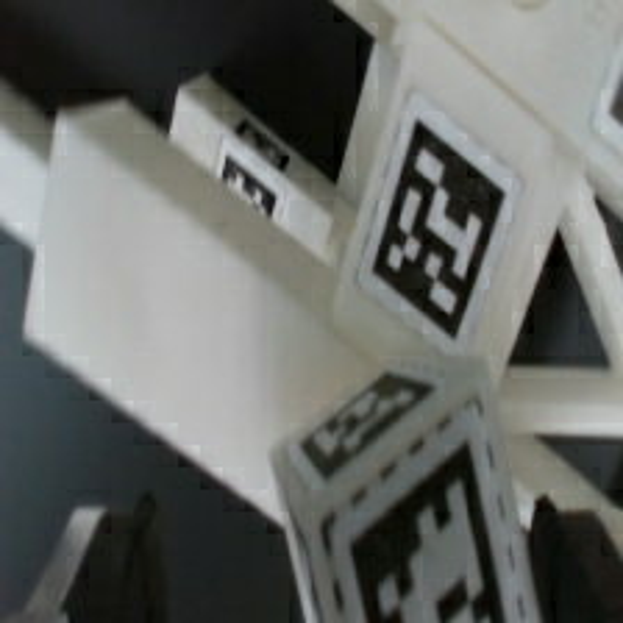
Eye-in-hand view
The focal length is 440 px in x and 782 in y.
Relative to the tagged block @ (457, 221), does the tagged cube @ (399, 504) belong to the foreground or the background of the shot?
A: the foreground
B: the background
A
If the two objects were actually the same size, which would look smaller in the image, the tagged block @ (457, 221) or the tagged cube @ (399, 504)?
A: the tagged cube
B: the tagged block
B
Which of the tagged cube @ (399, 504) or the tagged block @ (457, 221) leaves more empty space between itself and the bottom of the image?
A: the tagged block
B: the tagged cube
A
Using top-left origin pixel coordinates, which of the tagged block @ (457, 221) or the tagged cube @ (399, 504) has the maximum vertical coordinate?
A: the tagged block
B: the tagged cube
B
